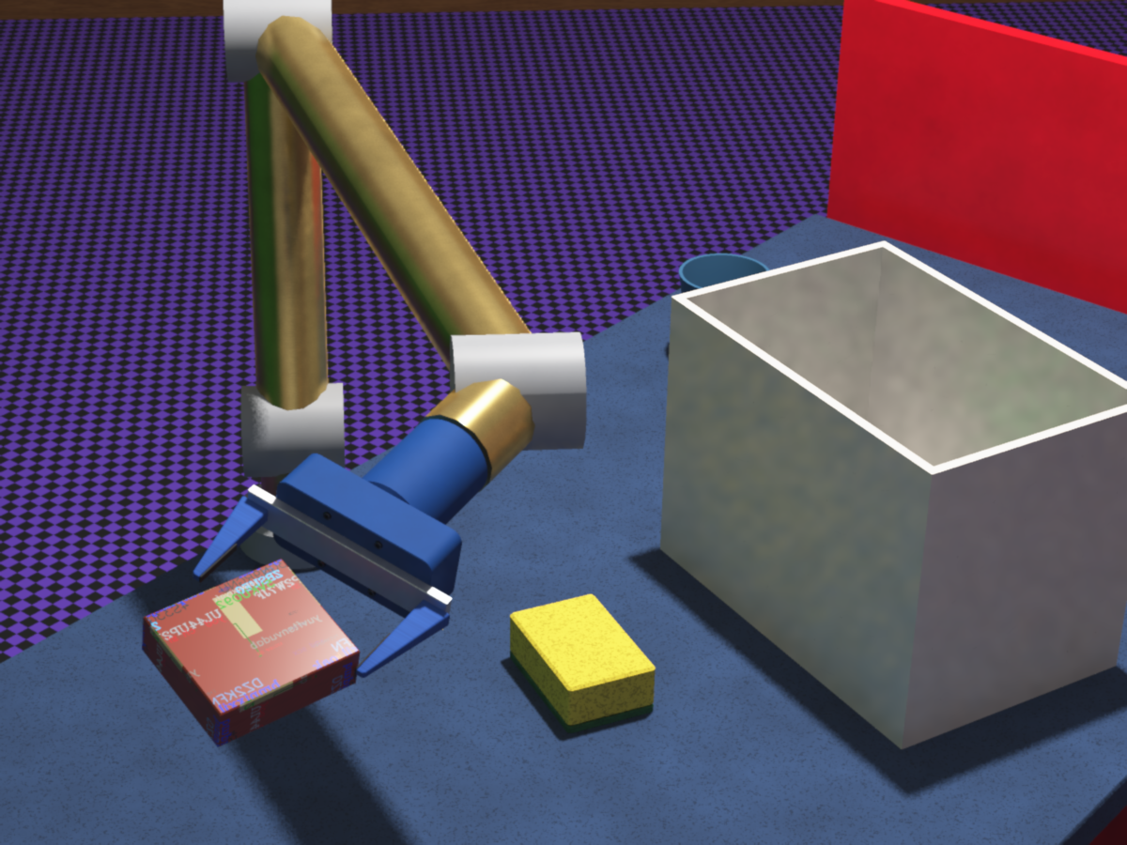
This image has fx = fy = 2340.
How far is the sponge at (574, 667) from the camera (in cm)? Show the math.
Physical span ≈ 7.5 cm
Edge pixels: (538, 695), (623, 631)
Span in the image = √((623 − 538)² + (695 − 631)²) = 106 px
Depth = focal length × physical span / span in the image = 2340 × 7.5 / 106 = 165.6 cm
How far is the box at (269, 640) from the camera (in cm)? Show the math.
Physical span ≈ 8.9 cm
Edge pixels: (171, 686), (327, 614)
Span in the image = √((327 − 171)² + (686 − 614)²) = 172 px
Depth = focal length × physical span / span in the image = 2340 × 8.9 / 172 = 121.1 cm
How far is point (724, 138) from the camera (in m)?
4.369
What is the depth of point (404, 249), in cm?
147.4
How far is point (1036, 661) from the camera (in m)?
1.652
